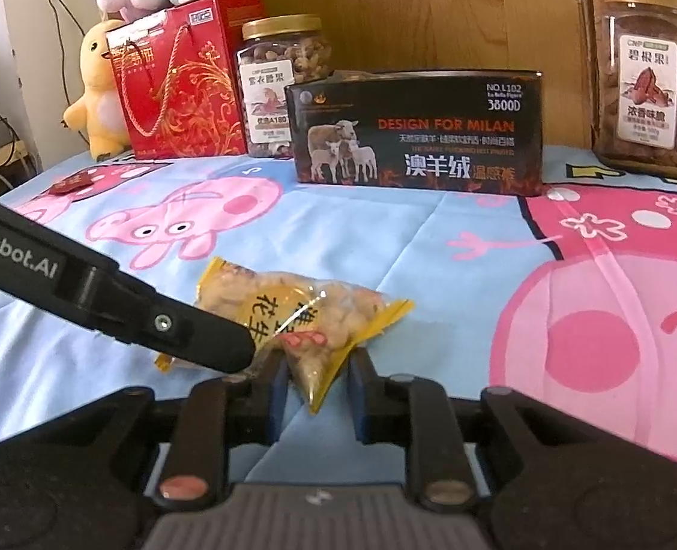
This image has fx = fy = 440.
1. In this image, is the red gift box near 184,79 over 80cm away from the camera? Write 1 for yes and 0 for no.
0
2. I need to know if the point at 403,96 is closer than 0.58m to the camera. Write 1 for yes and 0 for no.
1
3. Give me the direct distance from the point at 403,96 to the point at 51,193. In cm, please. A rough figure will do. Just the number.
45
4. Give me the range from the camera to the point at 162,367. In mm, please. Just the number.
182
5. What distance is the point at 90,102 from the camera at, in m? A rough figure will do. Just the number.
0.57
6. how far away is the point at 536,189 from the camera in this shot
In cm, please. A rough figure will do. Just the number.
29
